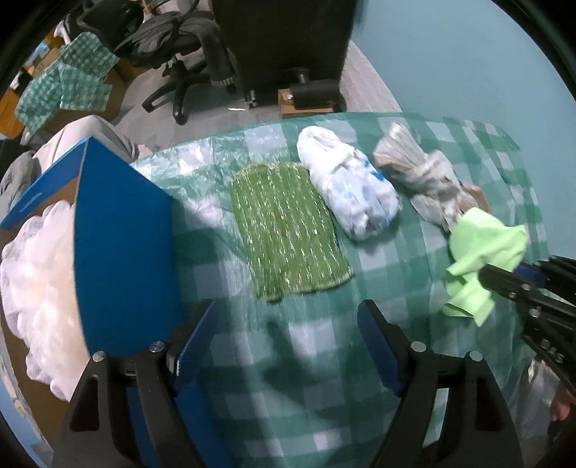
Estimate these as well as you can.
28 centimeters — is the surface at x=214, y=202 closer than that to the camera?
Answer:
yes
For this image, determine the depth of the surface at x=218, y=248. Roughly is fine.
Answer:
The camera is 18 centimeters from the surface at x=218, y=248.
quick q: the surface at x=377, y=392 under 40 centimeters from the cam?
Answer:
yes
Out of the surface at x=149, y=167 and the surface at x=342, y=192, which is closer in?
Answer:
Looks like the surface at x=342, y=192.
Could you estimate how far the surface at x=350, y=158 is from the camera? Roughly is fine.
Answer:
Roughly 15 centimeters from the viewpoint.
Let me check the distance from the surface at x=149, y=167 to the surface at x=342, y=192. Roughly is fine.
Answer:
Roughly 19 centimeters.
